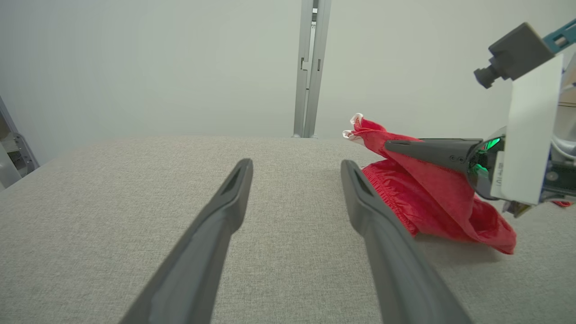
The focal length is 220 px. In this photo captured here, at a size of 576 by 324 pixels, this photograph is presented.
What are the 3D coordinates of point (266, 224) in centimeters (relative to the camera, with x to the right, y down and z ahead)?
(-2.5, 8.2, 25.9)

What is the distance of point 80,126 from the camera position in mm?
740

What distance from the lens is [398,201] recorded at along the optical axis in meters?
0.241

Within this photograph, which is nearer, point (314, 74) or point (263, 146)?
point (263, 146)

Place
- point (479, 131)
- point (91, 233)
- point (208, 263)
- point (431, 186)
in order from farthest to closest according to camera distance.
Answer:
point (479, 131) → point (91, 233) → point (431, 186) → point (208, 263)

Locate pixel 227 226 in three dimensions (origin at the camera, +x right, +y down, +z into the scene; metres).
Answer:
(-0.021, 0.025, 0.076)

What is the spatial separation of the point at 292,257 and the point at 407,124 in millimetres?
778

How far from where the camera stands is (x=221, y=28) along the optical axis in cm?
62.7

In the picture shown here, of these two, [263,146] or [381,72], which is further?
[381,72]

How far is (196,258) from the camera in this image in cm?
6.0

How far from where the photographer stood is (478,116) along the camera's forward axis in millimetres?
825

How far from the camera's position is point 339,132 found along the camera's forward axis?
0.810 meters

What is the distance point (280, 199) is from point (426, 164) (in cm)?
17.5

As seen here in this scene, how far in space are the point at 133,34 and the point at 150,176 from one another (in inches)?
20.94

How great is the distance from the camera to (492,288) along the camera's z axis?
20.7 centimetres

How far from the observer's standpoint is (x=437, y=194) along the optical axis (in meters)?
0.210

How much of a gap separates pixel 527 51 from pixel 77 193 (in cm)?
49.7

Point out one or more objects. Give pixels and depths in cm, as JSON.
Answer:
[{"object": "wall", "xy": [135, 68], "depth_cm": 66.2}]
